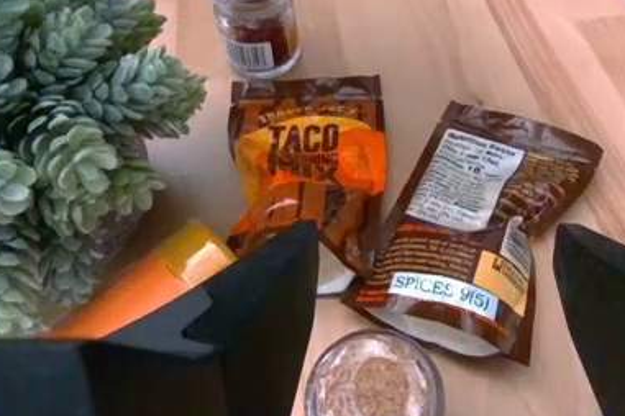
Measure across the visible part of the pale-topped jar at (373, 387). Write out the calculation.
Actual span ≈ 3.7 cm
Edges: (307, 387), (442, 387)
Apparent span = 442 - 307 = 135 px
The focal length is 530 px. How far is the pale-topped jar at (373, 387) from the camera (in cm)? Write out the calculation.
Depth = focal length · actual span / apparent span = 530 · 3.7 / 135 = 14.5 cm
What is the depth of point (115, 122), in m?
0.160
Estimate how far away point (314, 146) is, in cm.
25.5
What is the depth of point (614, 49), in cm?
30.8
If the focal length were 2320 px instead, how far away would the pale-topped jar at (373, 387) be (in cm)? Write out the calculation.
Depth = focal length · actual span / apparent span = 2320 · 3.7 / 135 = 63.6 cm
